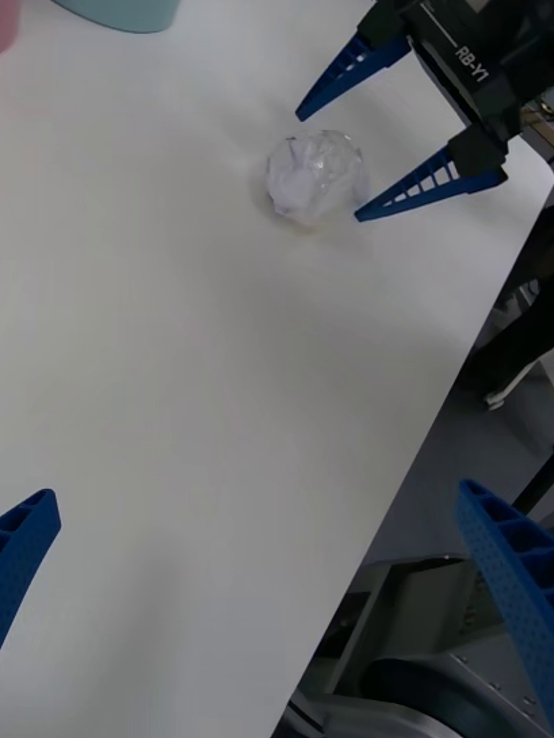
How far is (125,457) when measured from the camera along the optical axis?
0.825 ft

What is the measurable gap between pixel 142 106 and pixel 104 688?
1.185 feet

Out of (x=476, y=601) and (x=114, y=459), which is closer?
(x=114, y=459)

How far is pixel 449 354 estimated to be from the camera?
42.6 cm

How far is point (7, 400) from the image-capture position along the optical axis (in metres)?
0.234

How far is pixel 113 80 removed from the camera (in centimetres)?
37.6

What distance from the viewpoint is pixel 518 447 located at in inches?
70.82

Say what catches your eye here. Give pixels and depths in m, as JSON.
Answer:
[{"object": "trash", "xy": [310, 174], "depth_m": 0.374}]

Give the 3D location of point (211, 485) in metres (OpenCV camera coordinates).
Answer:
(-0.033, 0.058, 0.269)

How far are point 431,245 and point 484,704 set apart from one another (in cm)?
37.9

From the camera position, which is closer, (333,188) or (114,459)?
(114,459)

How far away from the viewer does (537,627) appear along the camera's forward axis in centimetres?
10.7

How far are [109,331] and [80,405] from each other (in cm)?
4.6

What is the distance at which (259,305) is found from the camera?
0.344 m

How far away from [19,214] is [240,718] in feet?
0.881

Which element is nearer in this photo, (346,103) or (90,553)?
(90,553)

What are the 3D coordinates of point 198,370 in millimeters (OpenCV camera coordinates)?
(-44, 1, 296)

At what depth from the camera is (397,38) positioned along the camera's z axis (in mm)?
338
